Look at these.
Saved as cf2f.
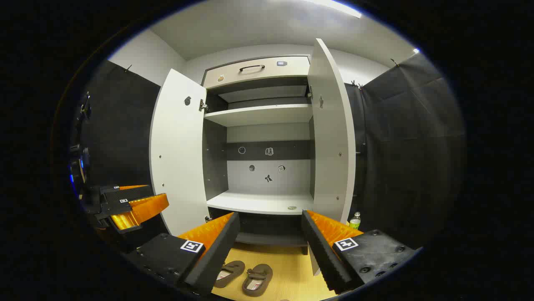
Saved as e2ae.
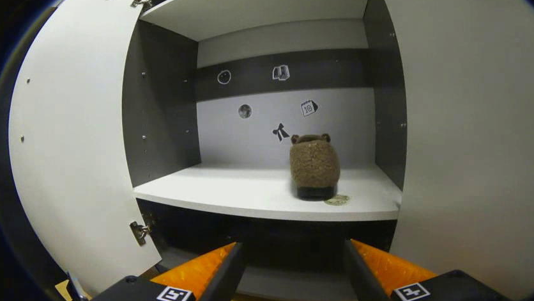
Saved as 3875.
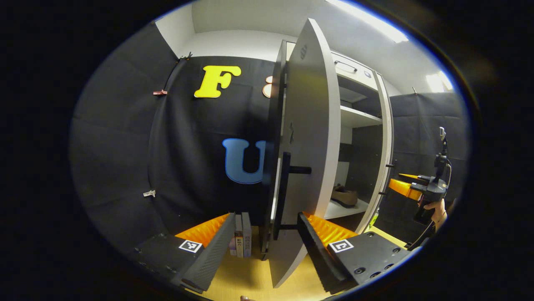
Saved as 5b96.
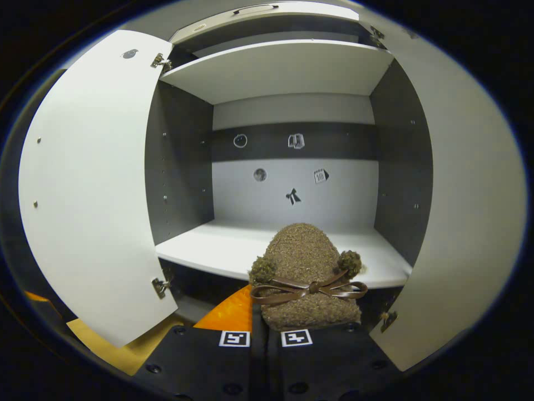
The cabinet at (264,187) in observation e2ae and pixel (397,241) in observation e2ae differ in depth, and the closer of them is pixel (397,241) in observation e2ae.
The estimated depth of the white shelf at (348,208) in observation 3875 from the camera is 45.3 centimeters.
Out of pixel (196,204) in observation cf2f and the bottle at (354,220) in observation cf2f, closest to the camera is pixel (196,204) in observation cf2f.
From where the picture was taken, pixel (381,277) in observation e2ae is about 7.8 centimeters away.
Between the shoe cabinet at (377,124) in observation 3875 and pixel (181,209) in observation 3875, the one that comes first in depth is the shoe cabinet at (377,124) in observation 3875.
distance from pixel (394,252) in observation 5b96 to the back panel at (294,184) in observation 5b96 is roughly 32.9 centimeters
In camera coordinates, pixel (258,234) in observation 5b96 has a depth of 42.5 centimeters.
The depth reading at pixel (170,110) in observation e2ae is 48.2 centimeters.
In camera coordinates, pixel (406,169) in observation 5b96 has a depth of 26.1 centimeters.
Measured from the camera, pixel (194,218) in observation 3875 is 77.8 centimeters away.
